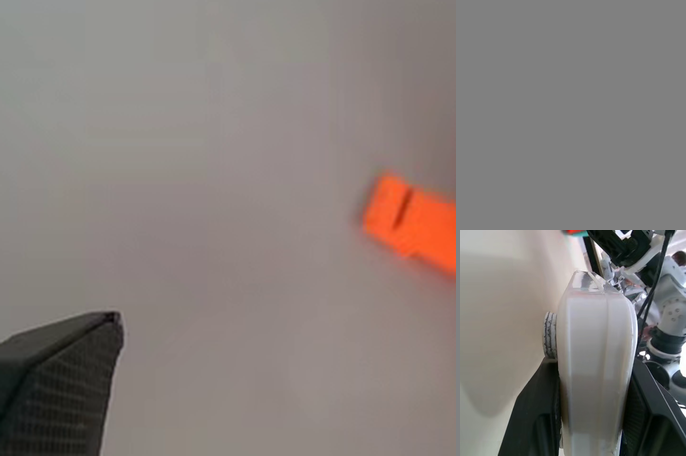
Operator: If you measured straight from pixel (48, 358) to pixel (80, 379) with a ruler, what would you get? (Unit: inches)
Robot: 0.4 inches.
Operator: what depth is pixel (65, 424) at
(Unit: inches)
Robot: 3.2 inches.
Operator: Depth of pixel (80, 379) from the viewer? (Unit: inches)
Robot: 3.5 inches.
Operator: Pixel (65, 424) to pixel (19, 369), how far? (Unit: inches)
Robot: 0.4 inches.
